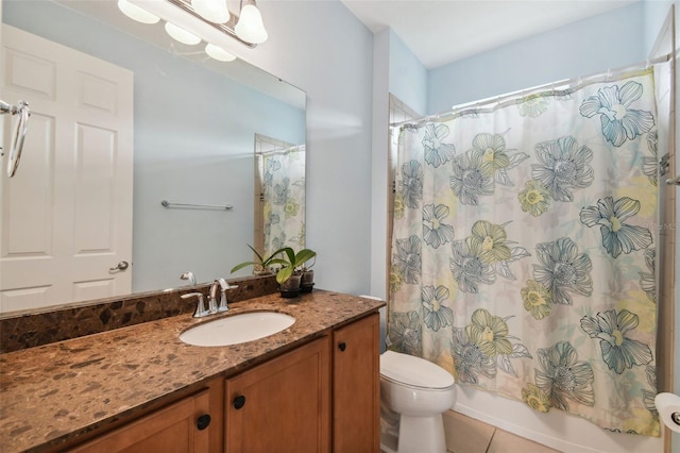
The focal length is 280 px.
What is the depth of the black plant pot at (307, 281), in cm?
147.4
